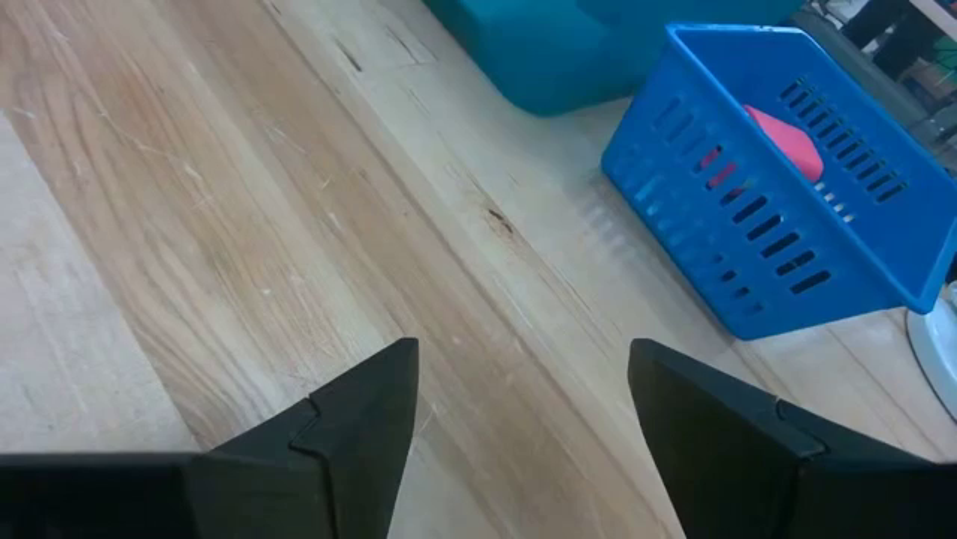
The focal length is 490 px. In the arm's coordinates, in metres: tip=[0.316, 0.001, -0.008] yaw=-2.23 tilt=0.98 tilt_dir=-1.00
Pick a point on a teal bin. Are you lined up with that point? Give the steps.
Teal bin: at (565, 53)
Where the gripper would land if lowered vertically: (482, 384)
Gap right in the image ≈ 0.020 m
Gap up in the image ≈ 0.118 m
Image right, in the arm's axes = (cos(yaw), sin(yaw)) = (cos(-2.23), sin(-2.23)) = (-0.612, -0.790)
Image up, in the arm's axes = (-sin(yaw), cos(yaw)) = (0.790, -0.612)
Move = gap right × image right + gap up × image up = 0.020 × (-0.612, -0.790) + 0.118 × (0.790, -0.612) = (0.081, -0.088) m
New position = tip + move = (0.316, 0.001) + (0.081, -0.088) = (0.397, -0.087) m
Distance to move = √(0.081² + (-0.088)²) = 0.120 m
Lined up (within 0.02 m)? 0.120 ≥ 0.02, so no
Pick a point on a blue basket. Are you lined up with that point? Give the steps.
Blue basket: at (802, 253)
Where the gripper would land if lowered vertically: (482, 384)
Gap right in the image ≈ 0.087 m
Gap up in the image ≈ 0.041 m
Image right, in the arm's axes = (cos(yaw), sin(yaw)) = (cos(-2.23), sin(-2.23)) = (-0.612, -0.790)
Image up, in the arm's axes = (-sin(yaw), cos(yaw)) = (0.790, -0.612)
Move = gap right × image right + gap up × image up = 0.087 × (-0.612, -0.790) + 0.041 × (0.790, -0.612) = (-0.021, -0.094) m
New position = tip + move = (0.316, 0.001) + (-0.021, -0.094) = (0.295, -0.093) m
Distance to move = √((-0.021)² + (-0.094)²) = 0.096 m
Lined up (within 0.02 m)? 0.096 ≥ 0.02, so no
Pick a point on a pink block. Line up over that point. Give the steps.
Pink block: at (793, 141)
Where the gripper would land if lowered vertically: (482, 384)
Gap right in the image ≈ 0.144 m
Gap up in the image ≈ 0.126 m
Image right, in the arm's axes = (cos(yaw), sin(yaw)) = (cos(-2.23), sin(-2.23)) = (-0.612, -0.790)
Image up, in the arm's axes = (-sin(yaw), cos(yaw)) = (0.790, -0.612)
Move = gap right × image right + gap up × image up = 0.144 × (-0.612, -0.790) + 0.126 × (0.790, -0.612) = (0.011, -0.191) m
New position = tip + move = (0.316, 0.001) + (0.011, -0.191) = (0.327, -0.190) m
Distance to move = √(0.011² + (-0.191)²) = 0.191 m
Lined up to begin with (within 0.02 m)? 0.191 ≥ 0.02, so no
